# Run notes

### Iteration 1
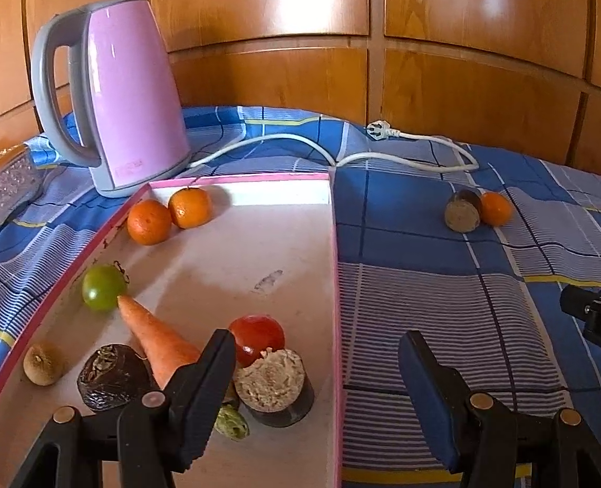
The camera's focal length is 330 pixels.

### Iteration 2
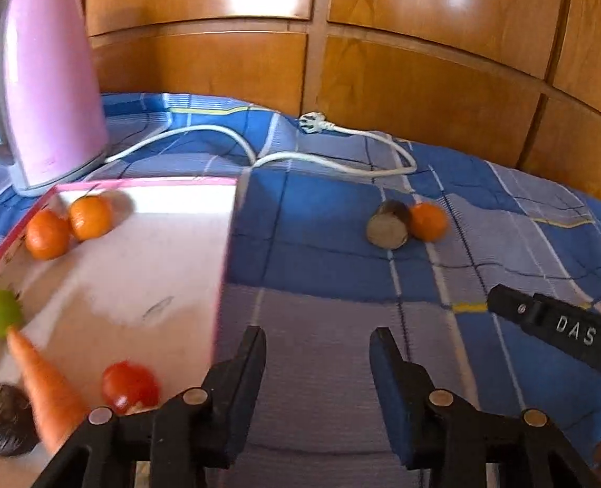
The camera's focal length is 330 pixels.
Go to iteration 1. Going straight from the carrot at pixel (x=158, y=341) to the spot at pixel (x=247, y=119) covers 0.422 metres.
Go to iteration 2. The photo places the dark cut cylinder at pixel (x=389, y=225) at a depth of 0.250 metres.
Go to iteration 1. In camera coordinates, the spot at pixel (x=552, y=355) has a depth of 0.153 metres.
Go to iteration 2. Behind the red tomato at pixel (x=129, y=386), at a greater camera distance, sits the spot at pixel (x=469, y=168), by 0.286 metres.
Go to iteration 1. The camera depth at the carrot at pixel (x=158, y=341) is 0.148 metres.
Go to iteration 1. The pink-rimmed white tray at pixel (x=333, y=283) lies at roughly 0.175 metres from the camera.
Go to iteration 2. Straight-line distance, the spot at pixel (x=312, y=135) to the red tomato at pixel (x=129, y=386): 0.390 metres.
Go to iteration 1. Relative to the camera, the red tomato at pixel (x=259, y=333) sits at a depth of 0.152 metres.
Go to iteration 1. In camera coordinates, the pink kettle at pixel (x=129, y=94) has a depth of 0.300 metres.
